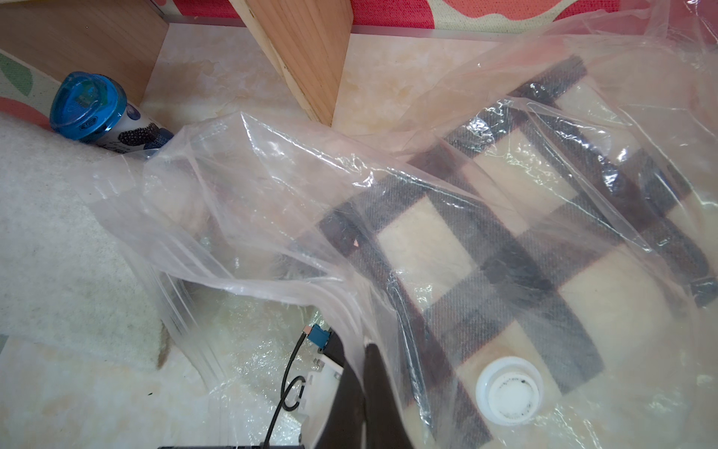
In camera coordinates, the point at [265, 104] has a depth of 40.6cm.
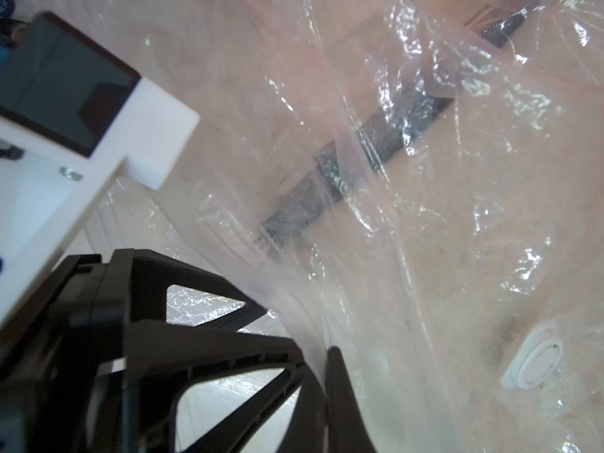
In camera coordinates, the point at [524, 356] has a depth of 19.6cm.
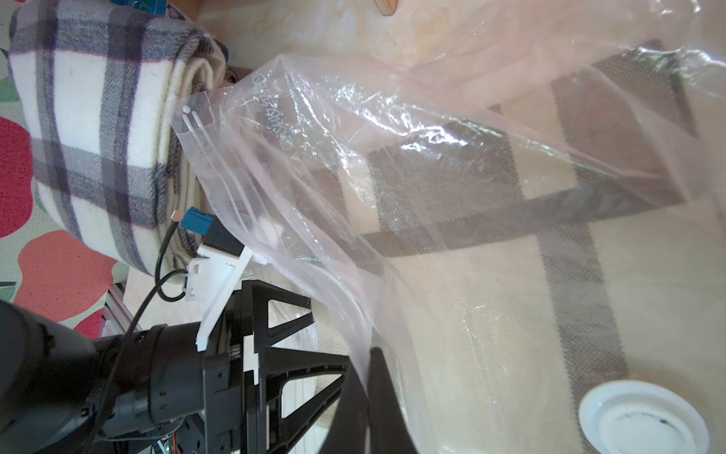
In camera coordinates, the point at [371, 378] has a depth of 7.9cm.
